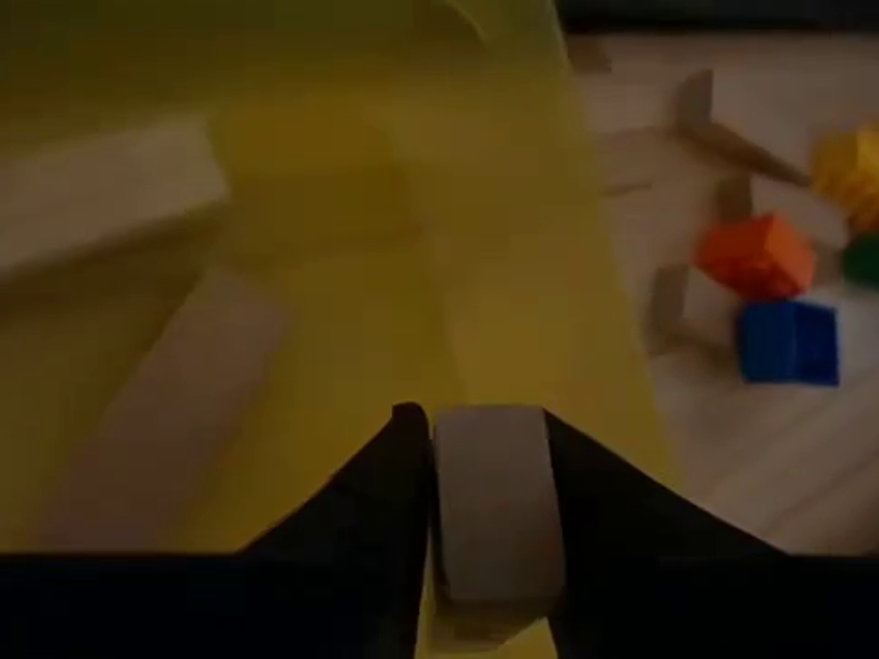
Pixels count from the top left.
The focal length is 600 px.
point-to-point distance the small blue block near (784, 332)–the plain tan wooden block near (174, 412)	209 millimeters.
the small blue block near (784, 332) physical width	37 millimeters.
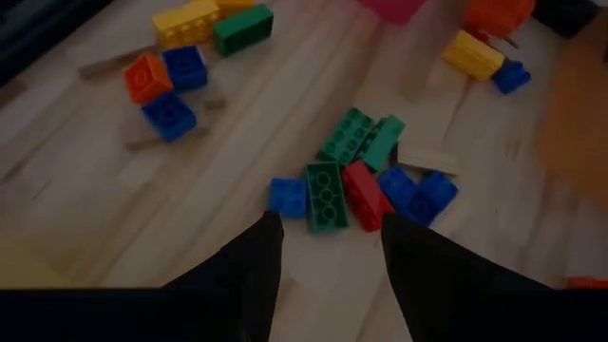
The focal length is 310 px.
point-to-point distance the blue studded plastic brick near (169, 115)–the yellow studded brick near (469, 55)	355 millimeters.
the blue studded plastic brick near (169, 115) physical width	32 millimeters.
